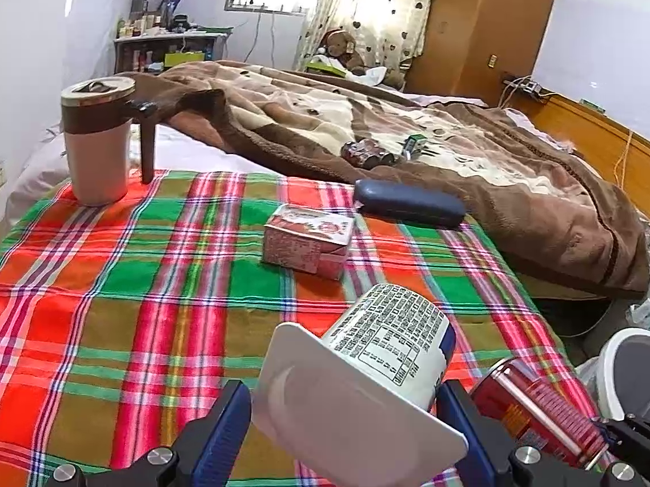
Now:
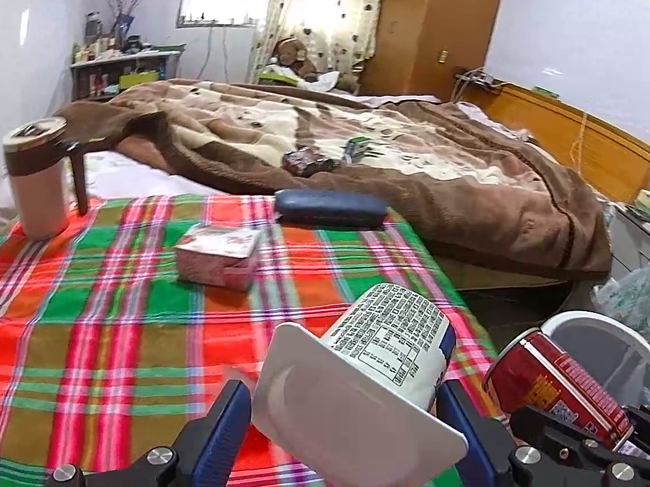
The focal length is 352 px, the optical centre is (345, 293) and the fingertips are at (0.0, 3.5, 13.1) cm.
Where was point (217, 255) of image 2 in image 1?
[314, 239]
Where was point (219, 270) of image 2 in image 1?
[314, 256]
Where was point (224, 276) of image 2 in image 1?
[319, 262]
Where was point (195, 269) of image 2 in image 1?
[286, 251]
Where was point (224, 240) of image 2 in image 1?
[317, 224]
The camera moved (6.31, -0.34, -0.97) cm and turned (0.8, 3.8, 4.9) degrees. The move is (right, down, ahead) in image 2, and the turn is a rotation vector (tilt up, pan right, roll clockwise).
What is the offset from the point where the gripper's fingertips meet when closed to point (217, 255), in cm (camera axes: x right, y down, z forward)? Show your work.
Same point in image 1: (314, 239)
Lens distortion: too large to triangulate
Estimated depth ≈ 28.4 cm
Right of the camera ≈ -10.9 cm
Down from the camera ≈ -3.3 cm
From the fingertips = (right, down, depth) - fingertips = (-10.9, -3.3, 28.4) - (0.0, 3.5, 13.1) = (-10.9, -6.8, 15.3) cm
Is that point where the fingertips would close? no
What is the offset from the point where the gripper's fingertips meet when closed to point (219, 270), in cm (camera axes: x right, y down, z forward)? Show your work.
Same point in image 1: (314, 256)
Lens distortion: too large to triangulate
Estimated depth ≈ 29.2 cm
Right of the camera ≈ -11.0 cm
Down from the camera ≈ -2.0 cm
From the fingertips = (right, down, depth) - fingertips = (-11.0, -2.0, 29.2) - (0.0, 3.5, 13.1) = (-11.0, -5.5, 16.1) cm
Is that point where the fingertips would close? no
